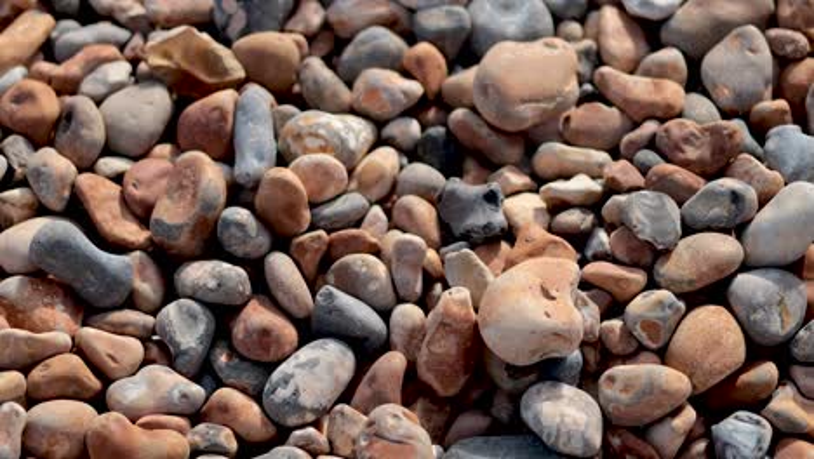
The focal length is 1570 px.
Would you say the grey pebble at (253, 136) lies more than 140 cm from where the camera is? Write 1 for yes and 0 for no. 0
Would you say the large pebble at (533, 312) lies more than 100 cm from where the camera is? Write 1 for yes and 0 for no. 0
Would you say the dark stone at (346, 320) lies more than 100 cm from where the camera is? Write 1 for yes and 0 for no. 0
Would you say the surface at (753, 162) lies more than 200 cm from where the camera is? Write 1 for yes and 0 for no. 0
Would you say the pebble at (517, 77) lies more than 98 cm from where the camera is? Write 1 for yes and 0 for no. 0
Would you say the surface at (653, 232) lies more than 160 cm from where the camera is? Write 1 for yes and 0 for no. 0
